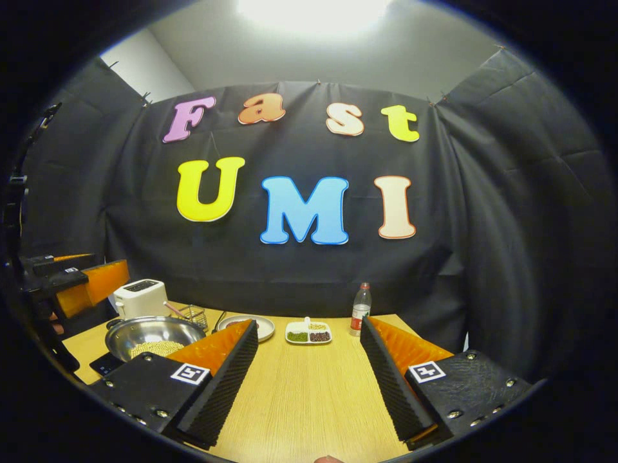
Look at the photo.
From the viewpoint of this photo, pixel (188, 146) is 78.4 cm away.
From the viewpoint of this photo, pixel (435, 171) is 75.9 cm away.
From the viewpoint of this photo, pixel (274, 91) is 79.1 cm away.
